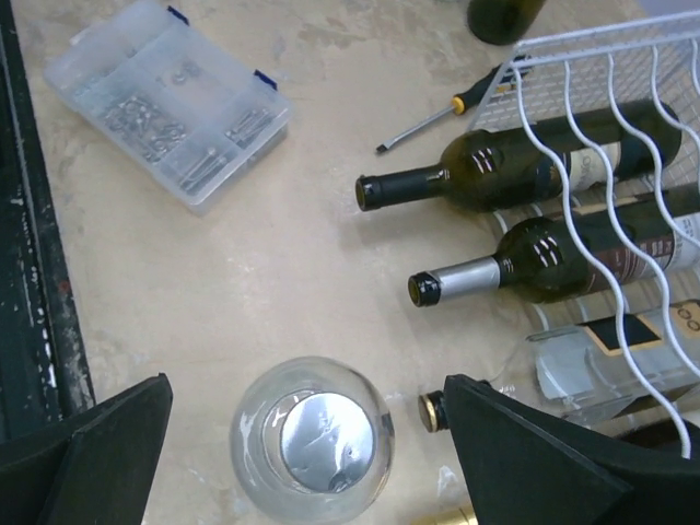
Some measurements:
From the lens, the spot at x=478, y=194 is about 41.4 cm away.
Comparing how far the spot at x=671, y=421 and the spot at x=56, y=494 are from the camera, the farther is the spot at x=671, y=421.
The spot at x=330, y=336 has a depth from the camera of 41.4 cm.
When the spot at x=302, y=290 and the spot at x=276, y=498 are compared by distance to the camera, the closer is the spot at x=276, y=498.
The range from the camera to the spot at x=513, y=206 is 43.2 cm.
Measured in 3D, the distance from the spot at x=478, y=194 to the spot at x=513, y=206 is 4.1 cm.
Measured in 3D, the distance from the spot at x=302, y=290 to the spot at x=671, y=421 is 30.6 cm.
